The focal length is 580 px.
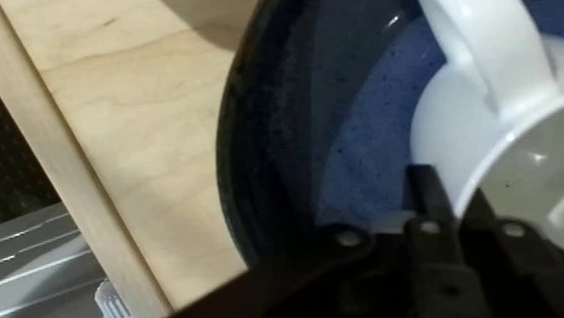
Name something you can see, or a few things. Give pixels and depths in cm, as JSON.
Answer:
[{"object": "handle", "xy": [495, 27], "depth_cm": 13.5}]

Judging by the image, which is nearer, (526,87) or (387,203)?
(526,87)

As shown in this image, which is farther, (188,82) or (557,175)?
(188,82)

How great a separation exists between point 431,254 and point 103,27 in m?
0.182

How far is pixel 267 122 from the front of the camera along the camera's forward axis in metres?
0.205

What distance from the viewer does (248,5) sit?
0.776ft

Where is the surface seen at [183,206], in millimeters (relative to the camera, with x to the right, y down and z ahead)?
(-45, 22, 275)

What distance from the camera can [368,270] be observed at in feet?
0.388

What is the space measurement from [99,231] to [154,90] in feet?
0.246

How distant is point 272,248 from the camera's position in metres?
0.206

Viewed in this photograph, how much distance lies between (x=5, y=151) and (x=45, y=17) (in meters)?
0.915

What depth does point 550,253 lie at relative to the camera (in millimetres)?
116

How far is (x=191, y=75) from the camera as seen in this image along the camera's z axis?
9.84 inches

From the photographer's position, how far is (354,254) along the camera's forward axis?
0.377 ft

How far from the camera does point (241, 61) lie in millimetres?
168

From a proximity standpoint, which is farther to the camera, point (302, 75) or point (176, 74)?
point (176, 74)

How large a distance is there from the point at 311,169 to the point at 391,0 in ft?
0.243

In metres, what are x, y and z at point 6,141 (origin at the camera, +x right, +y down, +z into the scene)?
(-0.478, -0.031, 1.064)
